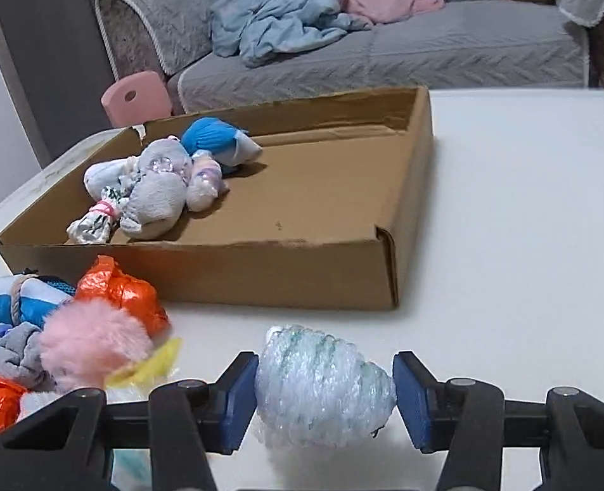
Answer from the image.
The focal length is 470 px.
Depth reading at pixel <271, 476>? The camera is 17.3 cm from pixel <271, 476>.
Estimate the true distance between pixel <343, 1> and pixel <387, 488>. ~136.7 cm
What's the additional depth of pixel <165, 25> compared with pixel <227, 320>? Something like 106.3 cm.
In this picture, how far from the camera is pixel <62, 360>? 19.2 cm or so.
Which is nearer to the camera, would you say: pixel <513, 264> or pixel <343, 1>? Pixel <513, 264> is nearer the lens.
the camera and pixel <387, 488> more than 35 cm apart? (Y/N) N
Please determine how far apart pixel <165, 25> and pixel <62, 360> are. 139.0 cm or so.
